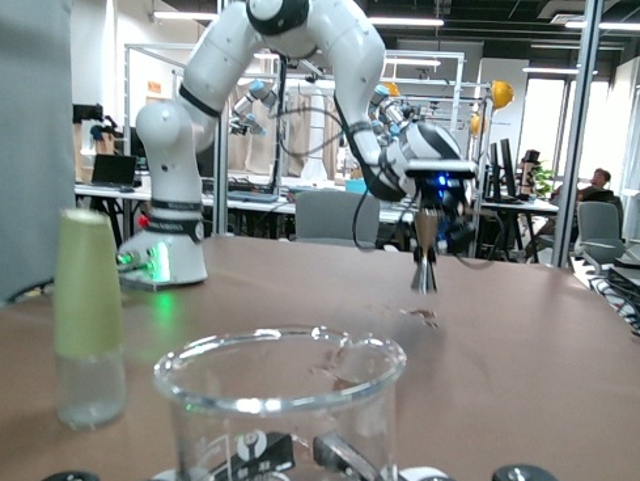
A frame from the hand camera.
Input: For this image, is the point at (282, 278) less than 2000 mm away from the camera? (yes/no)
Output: yes
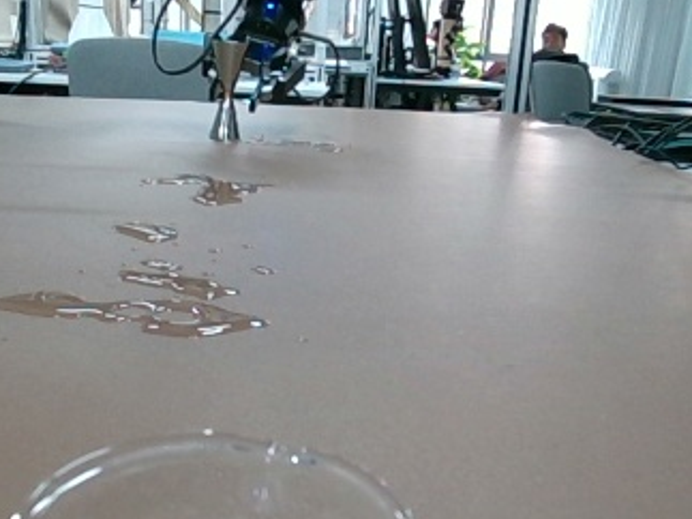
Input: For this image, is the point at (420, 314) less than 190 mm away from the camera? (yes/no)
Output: no
